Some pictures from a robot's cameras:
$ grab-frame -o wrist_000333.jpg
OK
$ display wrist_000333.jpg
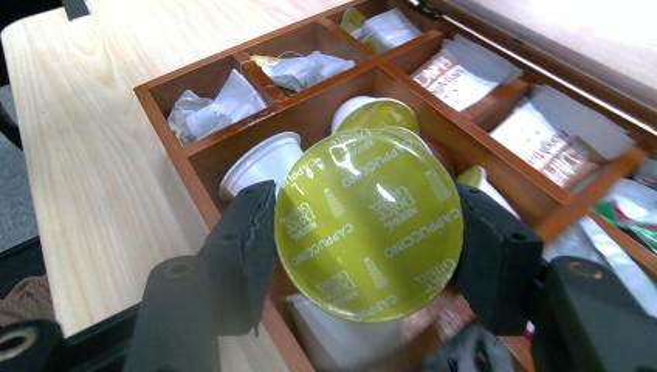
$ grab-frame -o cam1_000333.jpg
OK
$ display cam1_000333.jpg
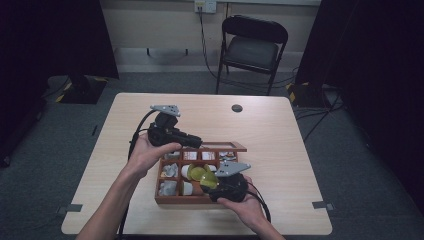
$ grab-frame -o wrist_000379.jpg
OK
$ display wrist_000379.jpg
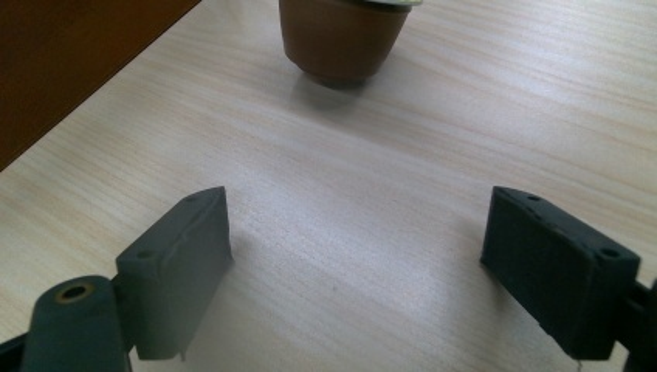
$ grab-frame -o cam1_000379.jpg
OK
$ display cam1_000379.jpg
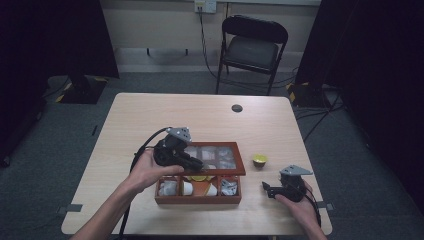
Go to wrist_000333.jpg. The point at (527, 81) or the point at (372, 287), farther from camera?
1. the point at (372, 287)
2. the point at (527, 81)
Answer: 2. the point at (527, 81)
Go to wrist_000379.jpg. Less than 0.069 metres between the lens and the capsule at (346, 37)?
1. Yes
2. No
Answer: 2. No
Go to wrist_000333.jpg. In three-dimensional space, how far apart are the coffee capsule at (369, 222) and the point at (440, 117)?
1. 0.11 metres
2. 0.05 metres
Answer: 1. 0.11 metres
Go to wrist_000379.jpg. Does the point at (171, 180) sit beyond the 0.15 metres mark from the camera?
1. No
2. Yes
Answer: 1. No
